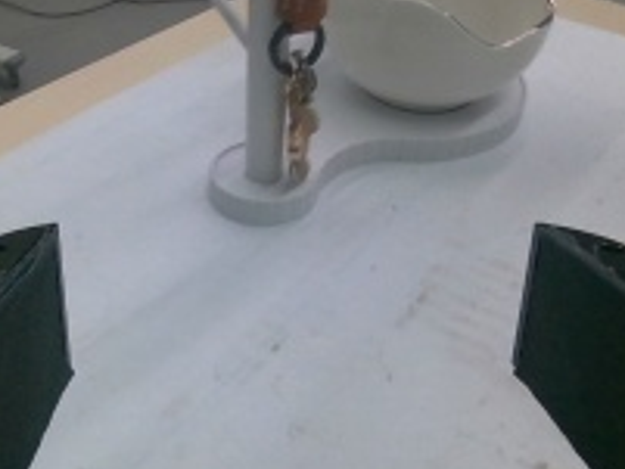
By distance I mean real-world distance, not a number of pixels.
Query: Measure the straight-line distance from the point at [405, 13] to the point at [54, 54].
Result: 163.5 centimetres
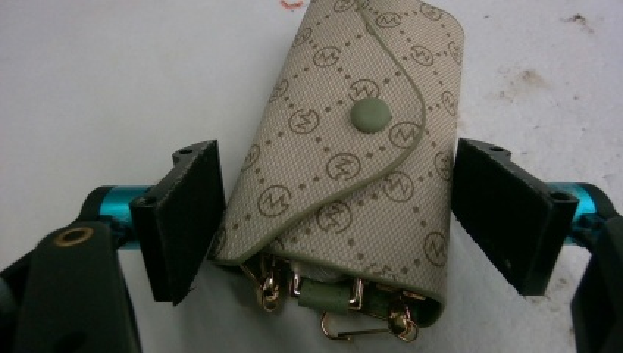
Query: Measure the straight-line distance from the point at [59, 199] to the point at [385, 111].
Result: 11.1 centimetres
